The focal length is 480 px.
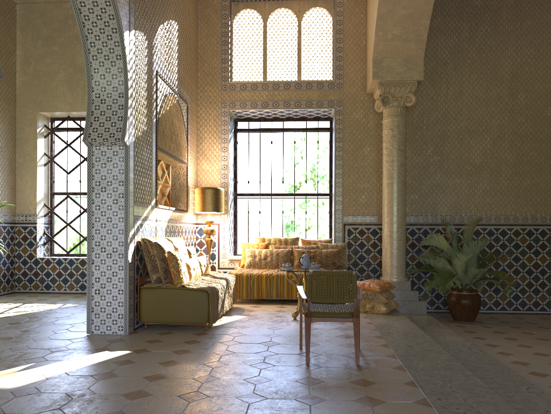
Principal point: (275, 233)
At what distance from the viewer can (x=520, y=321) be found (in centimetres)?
1126

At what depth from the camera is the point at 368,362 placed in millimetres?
6249

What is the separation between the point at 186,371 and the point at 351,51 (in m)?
9.82

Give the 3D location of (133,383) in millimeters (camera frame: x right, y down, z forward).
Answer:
(-1598, 1674, 5349)

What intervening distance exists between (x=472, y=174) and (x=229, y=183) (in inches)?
251

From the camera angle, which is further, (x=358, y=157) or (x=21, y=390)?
(x=358, y=157)

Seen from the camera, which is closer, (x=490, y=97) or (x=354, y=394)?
(x=354, y=394)

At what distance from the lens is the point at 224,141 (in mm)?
12755

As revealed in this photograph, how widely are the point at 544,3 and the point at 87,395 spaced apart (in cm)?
1373

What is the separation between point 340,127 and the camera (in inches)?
494

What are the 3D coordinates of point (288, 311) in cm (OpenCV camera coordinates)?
(27, 168, 1032)

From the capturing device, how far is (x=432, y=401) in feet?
15.7

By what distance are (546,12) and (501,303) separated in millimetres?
7545

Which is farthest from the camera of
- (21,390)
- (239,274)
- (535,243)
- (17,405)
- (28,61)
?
(28,61)

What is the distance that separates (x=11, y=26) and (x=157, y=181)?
6995mm

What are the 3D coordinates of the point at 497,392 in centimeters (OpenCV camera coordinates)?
(264, 188, 566)

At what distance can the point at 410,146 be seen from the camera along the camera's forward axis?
12.4m

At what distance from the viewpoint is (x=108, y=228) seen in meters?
7.84

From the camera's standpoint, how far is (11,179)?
12968mm

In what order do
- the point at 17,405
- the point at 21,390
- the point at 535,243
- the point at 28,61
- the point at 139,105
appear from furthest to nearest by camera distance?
the point at 28,61
the point at 535,243
the point at 139,105
the point at 21,390
the point at 17,405

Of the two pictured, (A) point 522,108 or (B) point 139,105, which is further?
(A) point 522,108

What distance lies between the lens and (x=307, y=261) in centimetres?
939

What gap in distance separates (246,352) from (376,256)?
6639 millimetres
